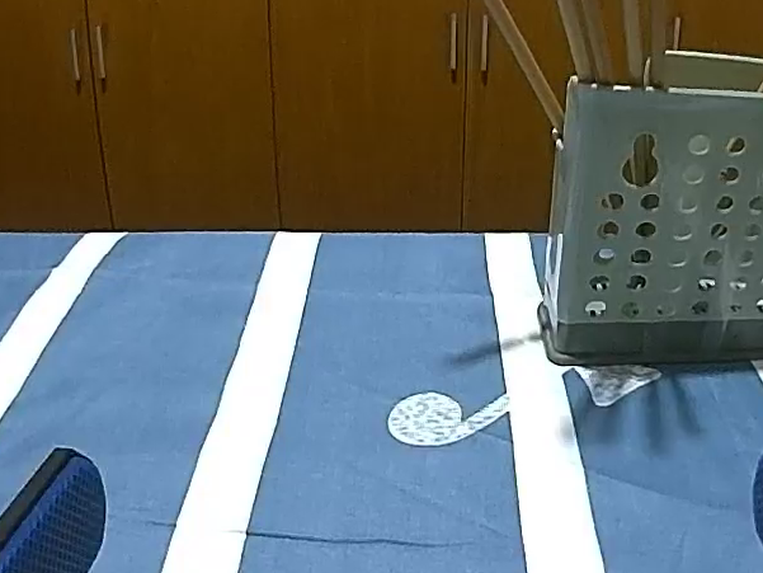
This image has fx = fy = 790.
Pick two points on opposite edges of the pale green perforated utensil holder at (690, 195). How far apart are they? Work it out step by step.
Physical size ≈ 15.9 cm
Opposite edges: (681, 361), (708, 55)
Apparent size = √((708 - 681)² + (361 - 55)²) = 307 px
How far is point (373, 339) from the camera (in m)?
0.41
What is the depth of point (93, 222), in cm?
165.2
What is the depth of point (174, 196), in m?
1.63
